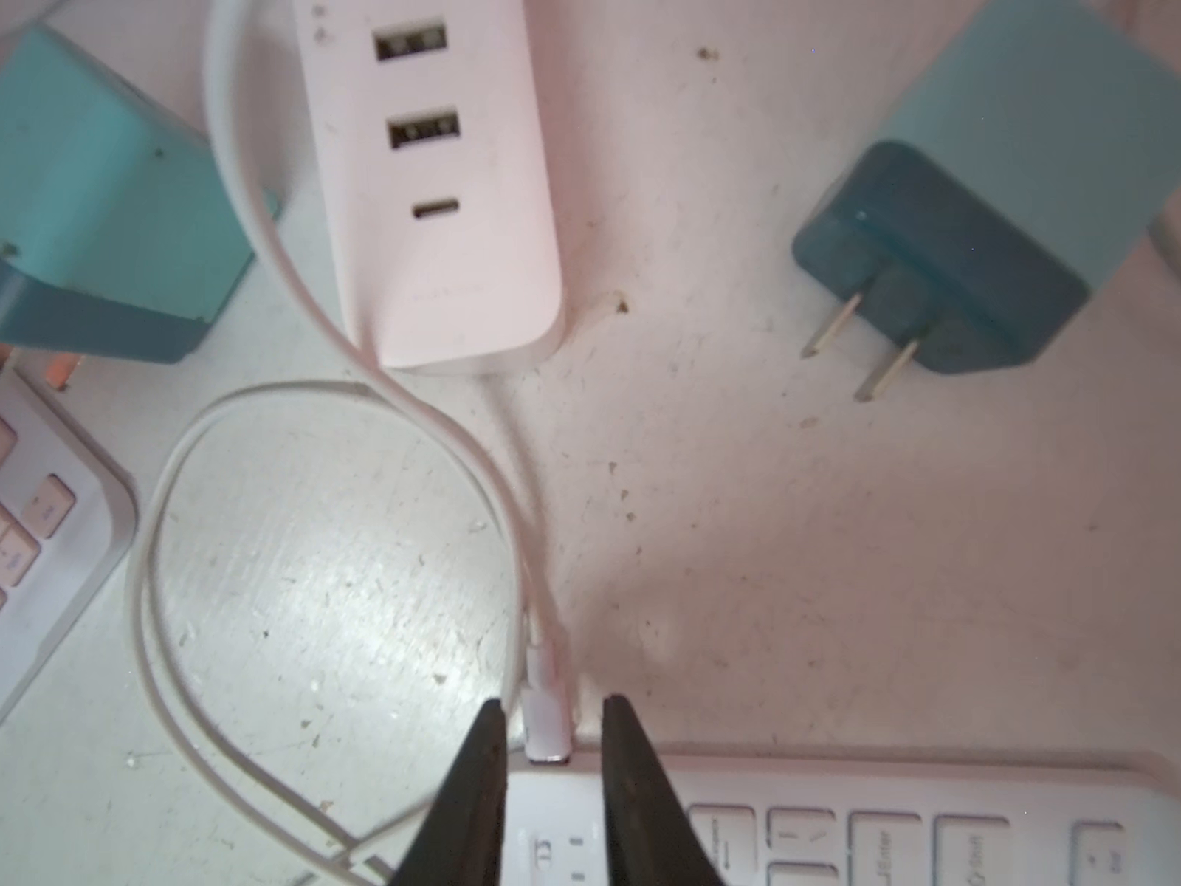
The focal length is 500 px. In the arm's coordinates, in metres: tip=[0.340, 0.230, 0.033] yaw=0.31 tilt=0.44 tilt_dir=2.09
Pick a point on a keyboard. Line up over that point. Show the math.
Keyboard: at (4, 514)
Spot straight below the gripper: (572, 668)
Error right in the picture ≈ -0.148 m
Error up in the picture ≈ 0.032 m
Picture right, in the arm's axes = (cos(yaw), sin(yaw)) = (cos(0.31), sin(0.31)) = (0.952, 0.305)
Picture up, in the arm's axes = (-sin(yaw), cos(yaw)) = (-0.305, 0.952)
Move = error right · picture right + error up · picture up = -0.148 · (0.952, 0.305) + 0.032 · (-0.305, 0.952) = (-0.151, -0.015) m
Goal = tip + move = (0.340, 0.230) + (-0.151, -0.015) = (0.189, 0.215) m
Distance to move = √((-0.151)² + (-0.015)²) = 0.152 m
Lined up already (within 0.02 m)? 0.152 ≥ 0.02, so no
